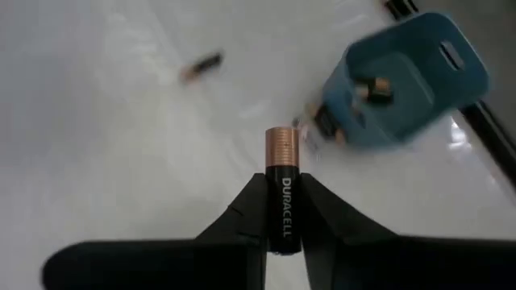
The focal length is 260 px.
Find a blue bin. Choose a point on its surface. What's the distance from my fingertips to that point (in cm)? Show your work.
Where the fingertips would meet: at (283, 189), depth ≈ 10.9 cm
Blue bin: at (420, 53), depth ≈ 29.5 cm
Forward = object depth - fingertip depth = 29.5 - 10.9 = 18.6 cm
Right of the fingertips ≈ 17.5 cm
Down from the fingertips ≈ -12.3 cm
Straight-line distance = sqrt(forward^2 + right^2 + down^2) = sqrt(18.6^2 + 17.5^2 + (-12.3)^2) = 28.3 cm
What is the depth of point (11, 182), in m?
0.195
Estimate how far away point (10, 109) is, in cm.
20.6
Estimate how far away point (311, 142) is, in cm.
26.1
